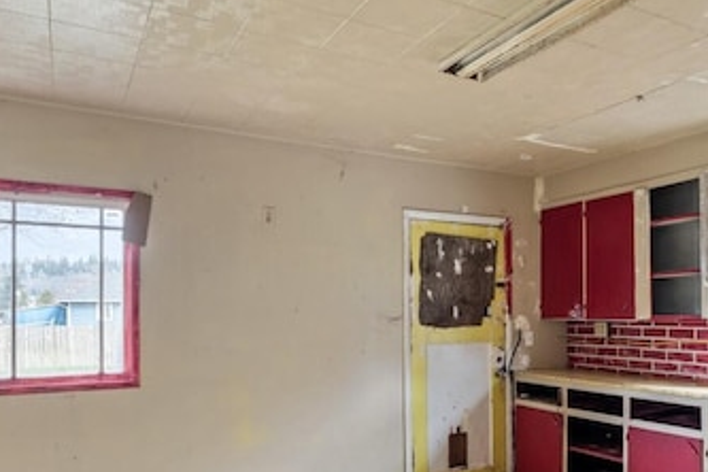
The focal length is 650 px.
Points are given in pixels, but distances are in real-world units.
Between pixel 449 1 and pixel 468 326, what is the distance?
3.00m

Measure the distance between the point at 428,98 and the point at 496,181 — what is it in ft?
6.11

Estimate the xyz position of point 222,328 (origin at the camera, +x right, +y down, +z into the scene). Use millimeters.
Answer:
(-802, 596, 4179)

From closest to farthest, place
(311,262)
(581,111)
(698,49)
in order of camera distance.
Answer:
(698,49) < (581,111) < (311,262)

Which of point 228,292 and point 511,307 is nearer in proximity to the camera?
point 228,292

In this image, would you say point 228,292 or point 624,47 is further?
point 228,292

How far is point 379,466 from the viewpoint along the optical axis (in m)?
4.51

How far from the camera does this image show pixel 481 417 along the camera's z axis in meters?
4.96

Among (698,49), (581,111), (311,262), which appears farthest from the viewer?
(311,262)

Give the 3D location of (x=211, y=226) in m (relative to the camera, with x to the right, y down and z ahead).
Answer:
(-0.85, -0.04, 4.22)

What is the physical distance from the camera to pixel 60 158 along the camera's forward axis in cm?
395

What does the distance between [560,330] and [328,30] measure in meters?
3.50

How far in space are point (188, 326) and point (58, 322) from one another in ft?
2.23

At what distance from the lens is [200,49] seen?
3104 millimetres

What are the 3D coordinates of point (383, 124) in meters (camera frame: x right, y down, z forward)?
(0.20, -0.66, 4.09)

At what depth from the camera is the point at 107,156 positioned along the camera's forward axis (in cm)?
405

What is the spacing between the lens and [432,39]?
284 cm

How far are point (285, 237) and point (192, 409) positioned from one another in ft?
4.06

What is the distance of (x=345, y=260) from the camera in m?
4.59

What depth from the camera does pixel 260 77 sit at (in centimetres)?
340

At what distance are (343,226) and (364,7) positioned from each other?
85.5 inches

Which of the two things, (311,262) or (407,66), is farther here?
(311,262)

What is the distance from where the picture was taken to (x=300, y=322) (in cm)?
441
